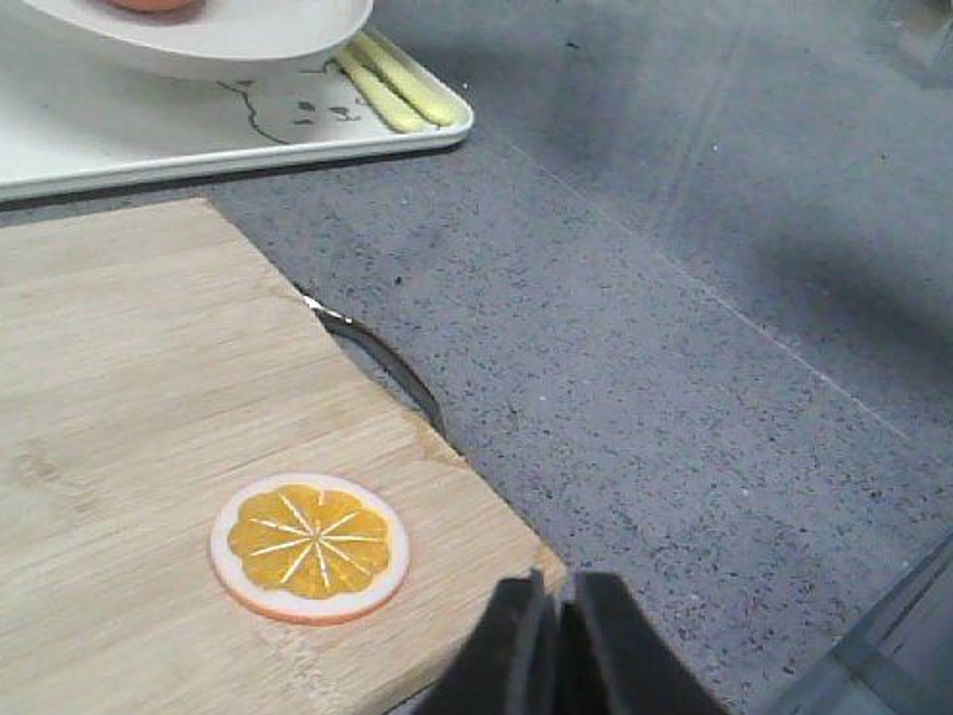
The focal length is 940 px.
Q1. Which horizontal direction in the frame leads the orange at column 310, row 548 to the cutting board at column 135, row 369?
A1. Left

Q2. camera frame: the location of the plate at column 216, row 39 relative to the orange at column 310, row 548, as left/right, up/down, forward/back distances?
A2. Left 87 millimetres / up 219 millimetres / forward 166 millimetres

Q3. In this gripper camera view, is the orange at column 310, row 548 narrow enough to fit between fingers that open to 27 millimetres?
A3. No

Q4. The cutting board at column 135, row 369 won't move. To reach it, does the plate at column 216, row 39 go up or down in the image?
A4. Down

